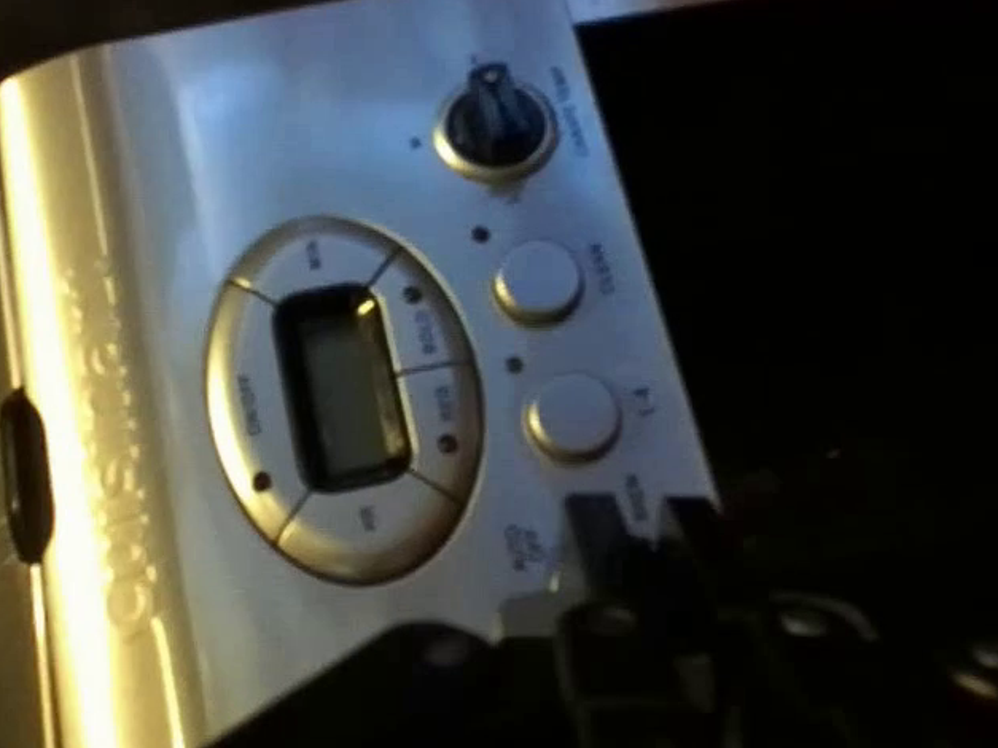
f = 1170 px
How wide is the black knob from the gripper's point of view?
17 millimeters
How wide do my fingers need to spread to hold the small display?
18 millimeters
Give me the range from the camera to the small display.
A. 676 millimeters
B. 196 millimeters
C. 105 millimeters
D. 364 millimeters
B
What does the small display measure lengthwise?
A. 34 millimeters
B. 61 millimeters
A
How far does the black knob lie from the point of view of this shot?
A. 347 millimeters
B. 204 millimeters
B
